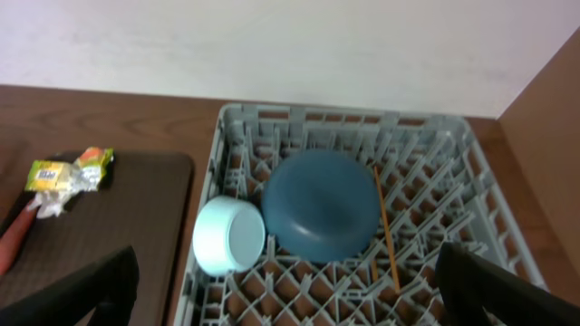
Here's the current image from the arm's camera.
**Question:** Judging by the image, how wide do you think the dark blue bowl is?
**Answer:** ~18.4 cm.

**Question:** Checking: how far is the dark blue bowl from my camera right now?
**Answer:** ~44.9 cm.

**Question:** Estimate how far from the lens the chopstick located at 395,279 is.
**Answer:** ~46.4 cm.

